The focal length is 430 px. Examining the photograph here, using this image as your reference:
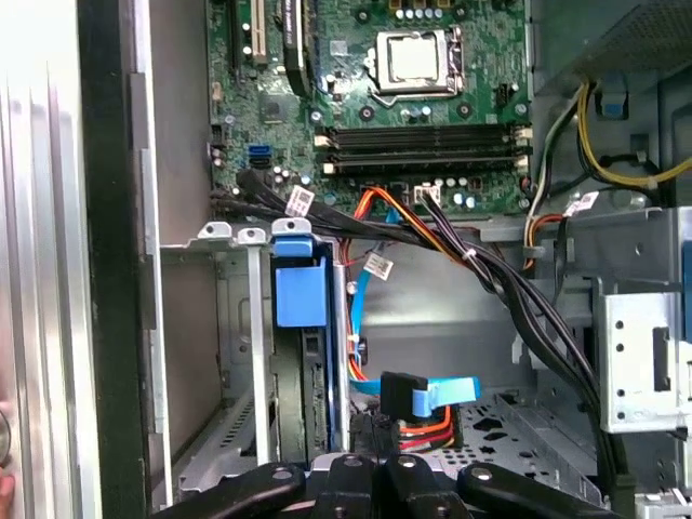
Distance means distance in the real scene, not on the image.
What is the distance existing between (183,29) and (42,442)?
0.344 m

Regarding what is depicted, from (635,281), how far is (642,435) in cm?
7.5

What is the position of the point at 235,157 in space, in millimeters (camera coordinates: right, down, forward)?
(-85, -82, 326)

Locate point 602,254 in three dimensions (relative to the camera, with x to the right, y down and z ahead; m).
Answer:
(0.145, -0.006, 0.239)

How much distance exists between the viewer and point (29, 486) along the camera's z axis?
35.2 centimetres

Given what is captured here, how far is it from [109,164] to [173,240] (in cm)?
7.9

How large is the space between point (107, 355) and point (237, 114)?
0.709 ft

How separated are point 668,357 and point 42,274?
16.69 inches

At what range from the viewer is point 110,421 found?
6.84 inches

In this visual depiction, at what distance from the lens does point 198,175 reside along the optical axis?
29.8cm

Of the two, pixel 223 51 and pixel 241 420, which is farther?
pixel 223 51

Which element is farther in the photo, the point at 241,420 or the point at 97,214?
the point at 241,420

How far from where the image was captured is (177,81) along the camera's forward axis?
26.6 cm

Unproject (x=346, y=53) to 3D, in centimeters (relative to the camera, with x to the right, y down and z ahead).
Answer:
(0.0, -16.2, 32.6)

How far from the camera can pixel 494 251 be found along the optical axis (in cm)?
33.9

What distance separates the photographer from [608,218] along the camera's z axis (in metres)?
0.227

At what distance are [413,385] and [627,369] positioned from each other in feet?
0.374

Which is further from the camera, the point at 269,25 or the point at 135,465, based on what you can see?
the point at 269,25

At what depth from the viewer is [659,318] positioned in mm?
184

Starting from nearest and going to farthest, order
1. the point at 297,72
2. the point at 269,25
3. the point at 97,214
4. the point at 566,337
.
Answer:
1. the point at 97,214
2. the point at 566,337
3. the point at 297,72
4. the point at 269,25

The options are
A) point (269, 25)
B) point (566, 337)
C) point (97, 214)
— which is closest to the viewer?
point (97, 214)

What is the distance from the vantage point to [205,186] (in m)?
0.313

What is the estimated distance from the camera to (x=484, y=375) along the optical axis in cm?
34.8
